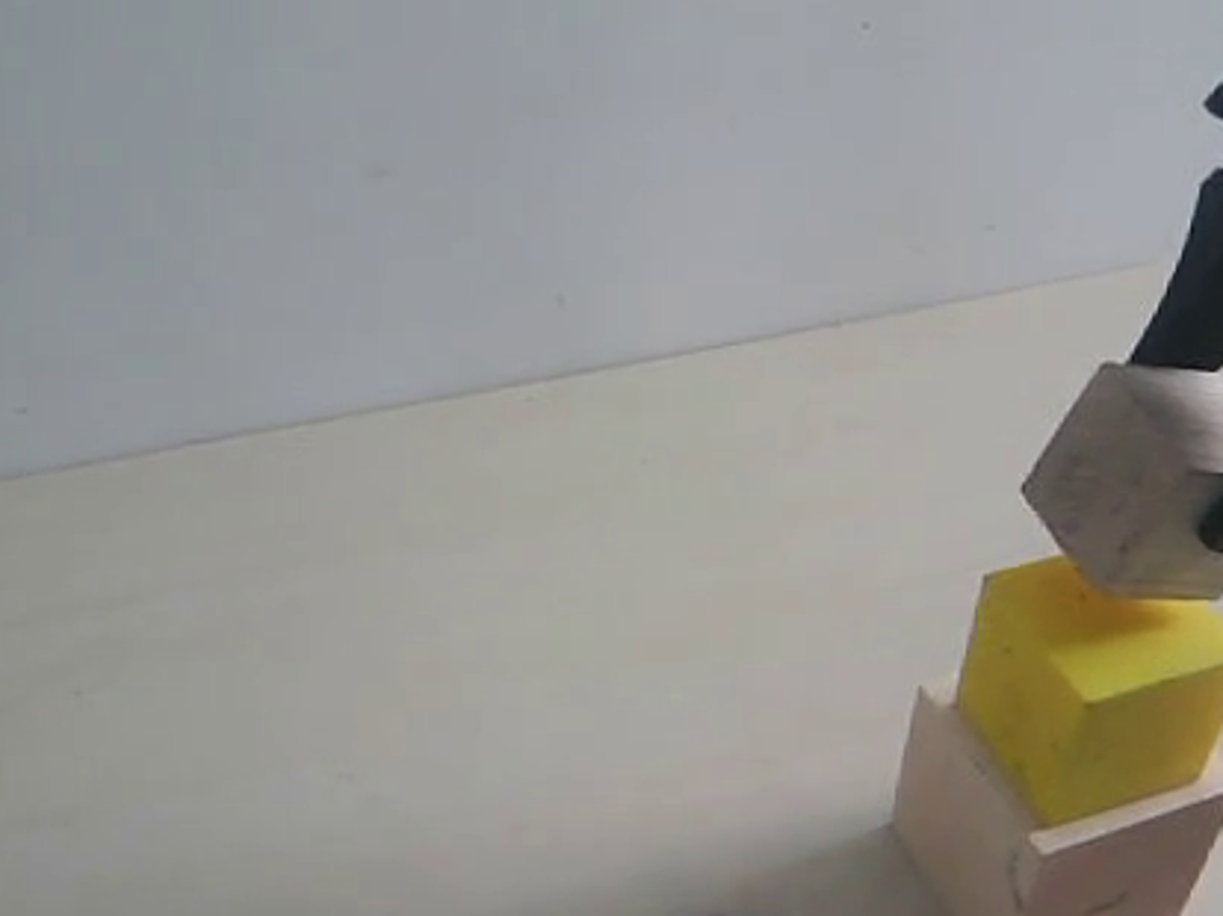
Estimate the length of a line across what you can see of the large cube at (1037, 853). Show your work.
Physical size ~ 10.7 cm
Edge pixels: (894, 814), (1187, 894)
Size in the image = sqrt((1187 - 894)**2 + (894 - 814)**2) = 304 px
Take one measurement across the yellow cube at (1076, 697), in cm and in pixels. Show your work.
Physical size ~ 8.3 cm
Edge pixels: (963, 662), (1217, 741)
Size in the image = sqrt((1217 - 963)**2 + (741 - 662)**2) = 266 px
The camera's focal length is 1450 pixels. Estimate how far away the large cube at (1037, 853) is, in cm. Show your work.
Distance from the camera = focal length * physical size / size in the image = 1450 * 10.7 / 304 = 51.0 cm
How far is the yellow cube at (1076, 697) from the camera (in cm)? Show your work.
Distance from the camera = focal length * physical size / size in the image = 1450 * 8.3 / 266 = 45.2 cm
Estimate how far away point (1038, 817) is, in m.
0.46
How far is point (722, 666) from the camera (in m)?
0.61
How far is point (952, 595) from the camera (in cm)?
65.2
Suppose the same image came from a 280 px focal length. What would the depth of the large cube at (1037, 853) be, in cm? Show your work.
Distance from the camera = focal length * physical size / size in the image = 280 * 10.7 / 304 = 9.9 cm
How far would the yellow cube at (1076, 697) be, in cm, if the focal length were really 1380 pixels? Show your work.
Distance from the camera = focal length * physical size / size in the image = 1380 * 8.3 / 266 = 43.1 cm
